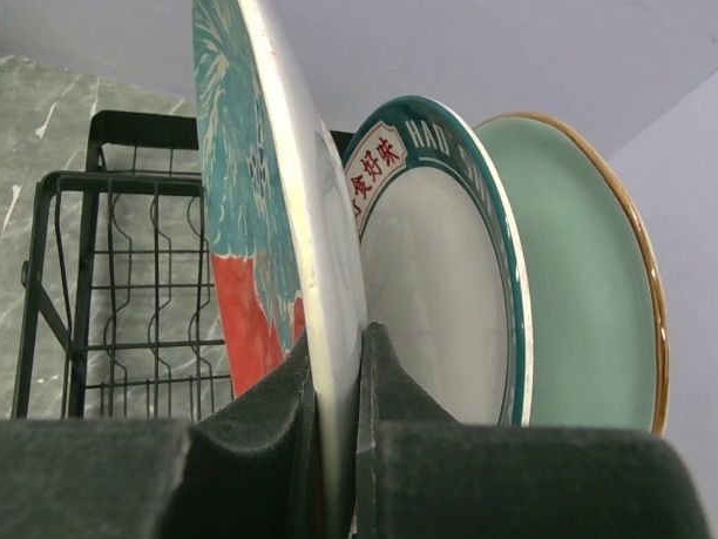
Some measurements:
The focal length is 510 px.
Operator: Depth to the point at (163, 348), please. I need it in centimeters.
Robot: 48.1 centimeters
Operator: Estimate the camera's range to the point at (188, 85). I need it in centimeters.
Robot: 58.8 centimeters
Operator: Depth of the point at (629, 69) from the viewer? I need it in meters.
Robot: 0.530 meters
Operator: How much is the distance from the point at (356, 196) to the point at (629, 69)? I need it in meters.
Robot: 0.416 meters
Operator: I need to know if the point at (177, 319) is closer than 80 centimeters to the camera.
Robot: yes
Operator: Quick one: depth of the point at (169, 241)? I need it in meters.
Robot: 0.520 meters
